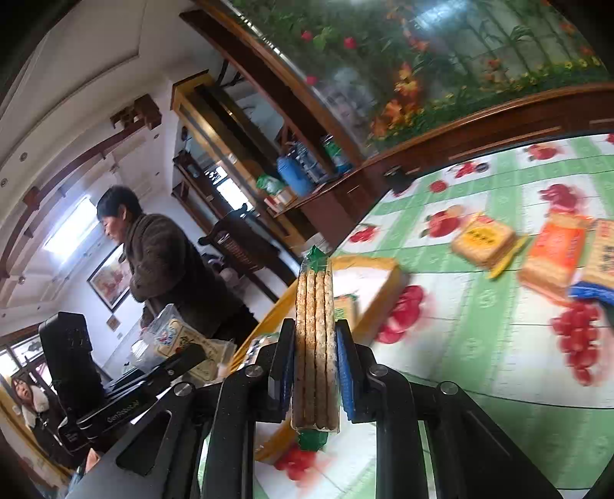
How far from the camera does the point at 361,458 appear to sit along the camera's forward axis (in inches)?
5.83

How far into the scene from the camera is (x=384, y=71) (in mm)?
875

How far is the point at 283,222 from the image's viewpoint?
226.8 centimetres

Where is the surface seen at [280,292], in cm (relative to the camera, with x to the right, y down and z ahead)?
(-37.8, 32.5, 269.2)

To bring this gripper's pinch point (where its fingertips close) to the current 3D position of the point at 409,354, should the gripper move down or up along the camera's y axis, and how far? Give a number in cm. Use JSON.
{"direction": "down", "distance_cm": 5.4}

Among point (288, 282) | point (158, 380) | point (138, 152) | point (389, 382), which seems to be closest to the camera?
point (389, 382)

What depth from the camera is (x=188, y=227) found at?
4.54 m

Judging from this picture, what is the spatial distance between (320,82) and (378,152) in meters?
0.58

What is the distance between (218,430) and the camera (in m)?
0.05

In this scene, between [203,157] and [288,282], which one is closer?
[288,282]

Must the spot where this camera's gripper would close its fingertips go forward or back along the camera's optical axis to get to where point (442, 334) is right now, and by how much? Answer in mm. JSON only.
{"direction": "forward", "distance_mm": 72}

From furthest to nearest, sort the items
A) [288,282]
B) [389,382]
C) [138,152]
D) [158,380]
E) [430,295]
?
[138,152]
[288,282]
[430,295]
[158,380]
[389,382]

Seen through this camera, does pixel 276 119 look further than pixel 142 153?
Yes

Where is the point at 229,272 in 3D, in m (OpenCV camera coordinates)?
(-1.229, 0.117, 3.327)

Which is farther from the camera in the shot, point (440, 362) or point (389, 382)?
point (440, 362)

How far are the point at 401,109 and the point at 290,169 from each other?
0.94 metres

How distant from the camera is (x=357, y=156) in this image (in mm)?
1380

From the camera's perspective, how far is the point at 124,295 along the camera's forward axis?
366.3 cm

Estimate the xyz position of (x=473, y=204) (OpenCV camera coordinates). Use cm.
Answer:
(26.3, -9.8, 31.3)

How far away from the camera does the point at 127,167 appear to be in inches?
104.21

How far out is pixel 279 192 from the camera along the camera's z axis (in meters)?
1.98

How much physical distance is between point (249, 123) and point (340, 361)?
249.8cm

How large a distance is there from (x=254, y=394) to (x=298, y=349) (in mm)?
38

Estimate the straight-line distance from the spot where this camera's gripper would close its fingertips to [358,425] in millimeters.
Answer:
131

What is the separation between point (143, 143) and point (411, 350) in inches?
153.75

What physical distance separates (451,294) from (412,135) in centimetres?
115.8

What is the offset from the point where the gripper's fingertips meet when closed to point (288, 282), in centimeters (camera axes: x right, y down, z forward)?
(-12.3, 5.2, 103.3)
